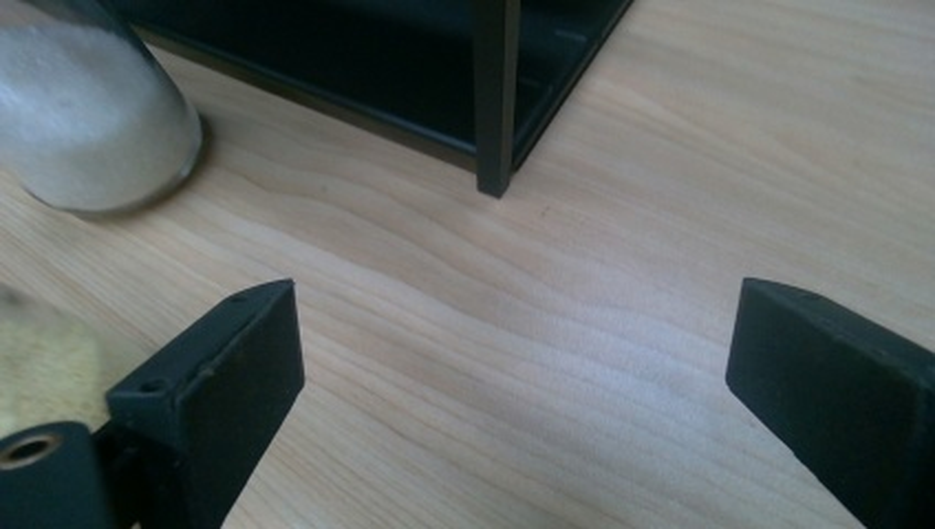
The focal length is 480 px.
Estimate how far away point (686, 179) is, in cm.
17.2
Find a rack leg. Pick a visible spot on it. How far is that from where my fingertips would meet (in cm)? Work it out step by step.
Where the fingertips would meet: at (504, 292), depth ≈ 11.2 cm
Rack leg: at (495, 38), depth ≈ 12.2 cm
Ahead = object depth - fingertip depth = 12.2 - 11.2 = 1.0 cm
Right of the fingertips ≈ -0.2 cm
Down from the fingertips ≈ -6.4 cm
Straight-line distance = √(ahead² + right² + down²) = √(1.0² + (-0.2)² + (-6.4)²) = 6.5 cm
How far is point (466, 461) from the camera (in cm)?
12.4
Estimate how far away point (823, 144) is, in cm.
17.9
